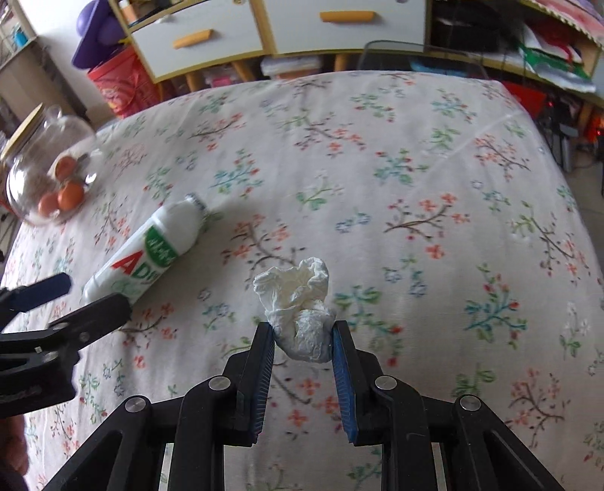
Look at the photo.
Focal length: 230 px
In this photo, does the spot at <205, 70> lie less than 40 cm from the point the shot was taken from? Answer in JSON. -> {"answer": false}
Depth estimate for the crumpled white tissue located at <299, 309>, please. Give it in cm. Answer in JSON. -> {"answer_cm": 11.9}
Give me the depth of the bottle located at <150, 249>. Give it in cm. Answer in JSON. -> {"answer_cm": 15.9}
